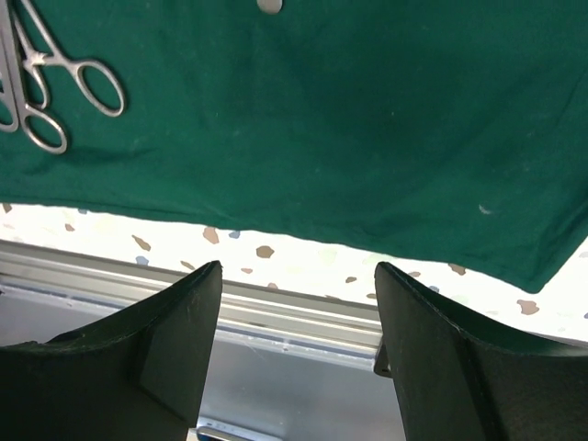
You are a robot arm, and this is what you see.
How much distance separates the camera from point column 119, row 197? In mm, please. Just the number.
233
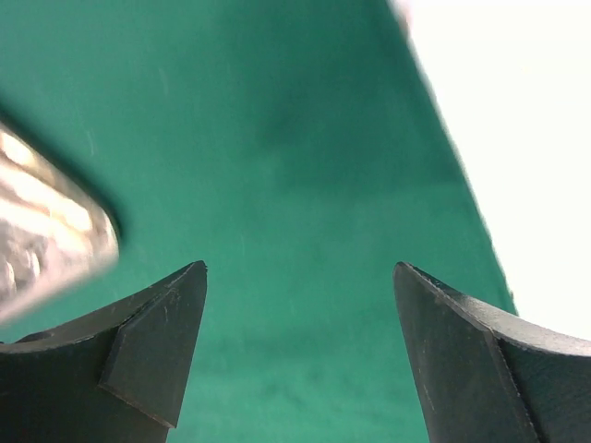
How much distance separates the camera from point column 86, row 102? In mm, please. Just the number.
162
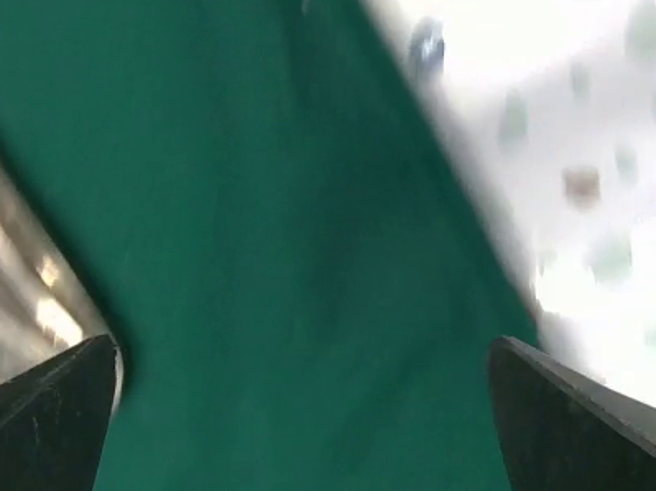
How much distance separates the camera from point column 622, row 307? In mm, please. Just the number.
222
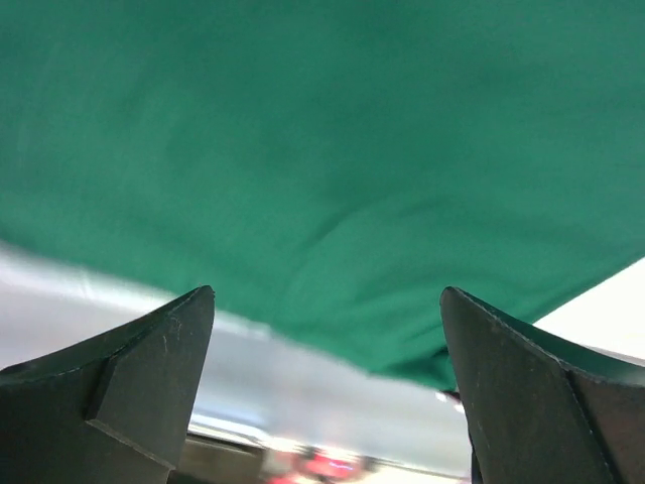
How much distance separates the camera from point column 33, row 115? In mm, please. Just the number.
217
